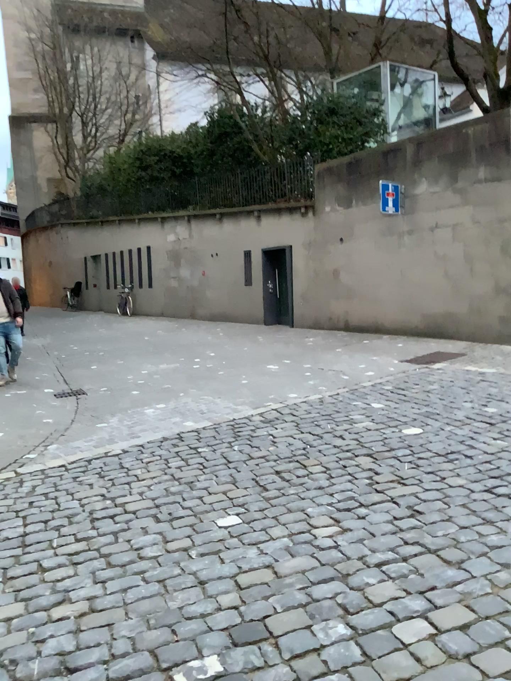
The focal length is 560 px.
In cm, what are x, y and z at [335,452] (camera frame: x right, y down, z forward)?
(59, 87, 410)

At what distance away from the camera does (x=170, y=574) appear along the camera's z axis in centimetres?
254

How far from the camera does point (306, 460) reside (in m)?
4.00

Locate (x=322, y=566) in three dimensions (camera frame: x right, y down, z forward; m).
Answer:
(0.30, 1.02, 2.47)

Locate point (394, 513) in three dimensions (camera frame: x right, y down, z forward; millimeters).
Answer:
(734, 950, 2969)

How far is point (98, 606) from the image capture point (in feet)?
7.63

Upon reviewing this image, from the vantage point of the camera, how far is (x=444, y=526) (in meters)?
2.76

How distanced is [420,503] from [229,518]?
105cm

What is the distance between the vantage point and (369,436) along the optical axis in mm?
4395

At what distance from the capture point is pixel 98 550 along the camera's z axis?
2.85 metres

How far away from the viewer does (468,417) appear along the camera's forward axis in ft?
15.3

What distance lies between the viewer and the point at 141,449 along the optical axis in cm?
453

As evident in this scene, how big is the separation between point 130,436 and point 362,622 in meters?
3.16

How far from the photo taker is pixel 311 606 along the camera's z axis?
2.17 metres

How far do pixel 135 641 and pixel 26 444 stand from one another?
3209 millimetres

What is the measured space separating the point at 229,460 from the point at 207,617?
6.48 feet
